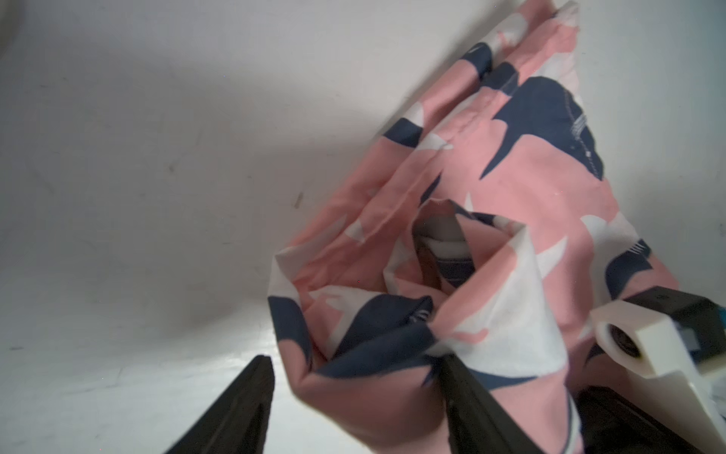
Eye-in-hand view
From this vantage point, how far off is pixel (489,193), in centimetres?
From the lens, pixel (489,193) is about 14.8 cm away.
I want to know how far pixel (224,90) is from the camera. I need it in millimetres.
The distance between the lens and pixel (224,90) is 104 mm.
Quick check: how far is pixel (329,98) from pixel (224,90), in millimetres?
Straight-line distance, pixel (329,98) to pixel (224,90): 44 mm.
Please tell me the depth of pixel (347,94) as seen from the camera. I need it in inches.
Pixel (347,94) sits 4.8 in from the camera.
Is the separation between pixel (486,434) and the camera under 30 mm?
no
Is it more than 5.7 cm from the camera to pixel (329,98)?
yes
